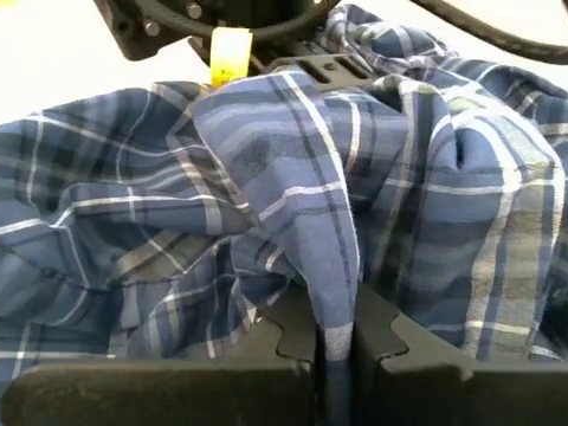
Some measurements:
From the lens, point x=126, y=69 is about 34.9 cm away.
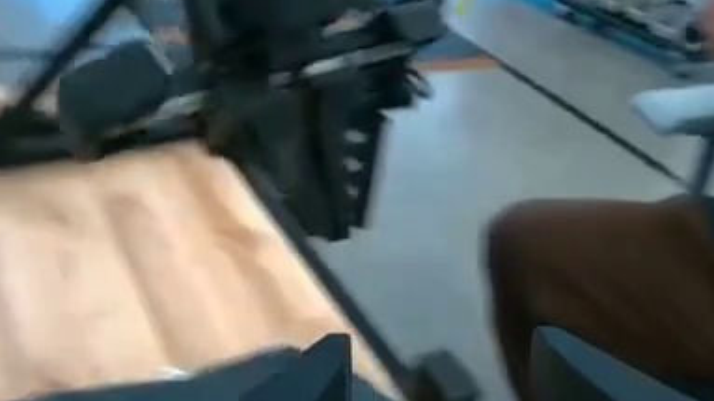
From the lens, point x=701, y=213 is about 72.7 cm away.
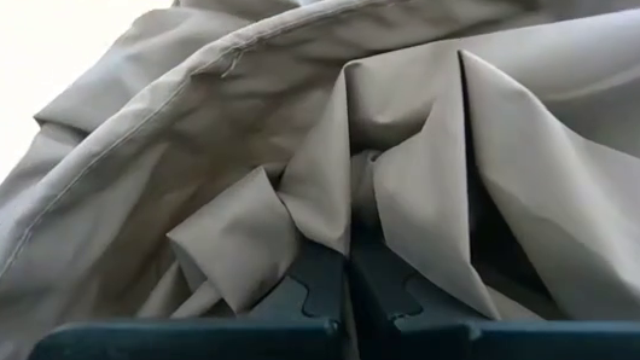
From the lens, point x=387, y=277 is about 7.3 cm away.
